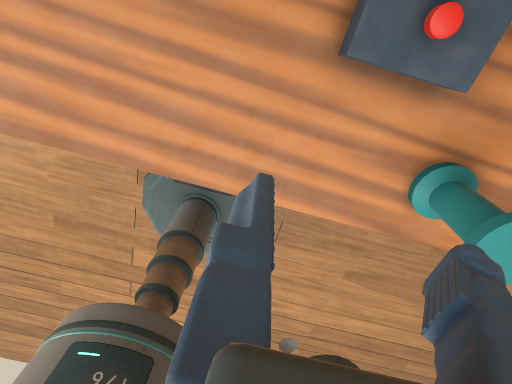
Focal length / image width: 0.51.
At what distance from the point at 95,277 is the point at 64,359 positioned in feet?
4.67

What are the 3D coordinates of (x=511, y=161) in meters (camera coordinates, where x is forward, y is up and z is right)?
(0.337, 0.038, 0.322)

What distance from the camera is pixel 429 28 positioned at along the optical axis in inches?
9.00

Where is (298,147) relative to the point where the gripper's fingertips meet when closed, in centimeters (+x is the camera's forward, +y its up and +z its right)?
(19.5, 6.3, 4.8)

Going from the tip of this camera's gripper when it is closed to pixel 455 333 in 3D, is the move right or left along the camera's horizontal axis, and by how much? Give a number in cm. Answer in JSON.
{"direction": "right", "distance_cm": 6.7}

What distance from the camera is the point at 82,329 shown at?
1.609ft

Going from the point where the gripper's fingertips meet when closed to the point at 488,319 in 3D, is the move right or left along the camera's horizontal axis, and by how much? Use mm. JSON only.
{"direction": "right", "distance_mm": 72}

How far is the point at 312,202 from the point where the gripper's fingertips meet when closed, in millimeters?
244

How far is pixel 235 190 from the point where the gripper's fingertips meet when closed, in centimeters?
23.3

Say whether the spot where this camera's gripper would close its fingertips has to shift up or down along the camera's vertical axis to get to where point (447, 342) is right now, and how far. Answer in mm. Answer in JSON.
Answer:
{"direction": "down", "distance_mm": 51}

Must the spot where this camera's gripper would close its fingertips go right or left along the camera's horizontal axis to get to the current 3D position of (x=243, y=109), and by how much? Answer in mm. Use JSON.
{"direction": "left", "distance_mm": 22}

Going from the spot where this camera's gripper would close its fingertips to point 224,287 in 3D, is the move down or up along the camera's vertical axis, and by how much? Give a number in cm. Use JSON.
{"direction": "down", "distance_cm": 2.0}

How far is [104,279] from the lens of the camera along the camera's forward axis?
1.67 m

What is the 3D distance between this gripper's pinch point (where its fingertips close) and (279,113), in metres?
0.20

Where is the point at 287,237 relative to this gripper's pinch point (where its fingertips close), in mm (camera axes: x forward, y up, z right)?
(1277, -238, 162)

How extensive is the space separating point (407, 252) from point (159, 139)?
4.848ft

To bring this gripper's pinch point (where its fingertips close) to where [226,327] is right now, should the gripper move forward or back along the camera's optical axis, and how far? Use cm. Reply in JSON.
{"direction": "back", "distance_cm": 9.1}

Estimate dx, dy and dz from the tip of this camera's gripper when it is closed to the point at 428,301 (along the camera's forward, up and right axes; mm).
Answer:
(-24, -47, 75)

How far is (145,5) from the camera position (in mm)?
283

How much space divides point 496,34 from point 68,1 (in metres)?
0.43
